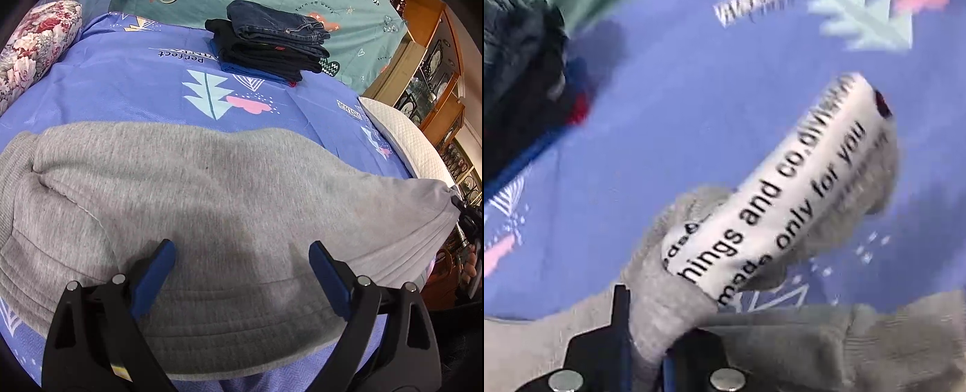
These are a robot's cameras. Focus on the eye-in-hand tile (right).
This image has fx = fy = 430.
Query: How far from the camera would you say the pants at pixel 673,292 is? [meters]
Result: 0.092
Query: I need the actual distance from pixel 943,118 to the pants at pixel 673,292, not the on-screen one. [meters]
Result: 0.271
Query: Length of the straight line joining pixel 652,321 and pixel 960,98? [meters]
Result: 0.293
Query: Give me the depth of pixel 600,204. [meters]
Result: 0.434
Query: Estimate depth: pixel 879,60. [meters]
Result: 0.362
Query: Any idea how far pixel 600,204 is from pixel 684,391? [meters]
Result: 0.377
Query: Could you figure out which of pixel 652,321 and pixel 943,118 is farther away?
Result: pixel 943,118
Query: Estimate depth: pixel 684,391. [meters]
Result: 0.080
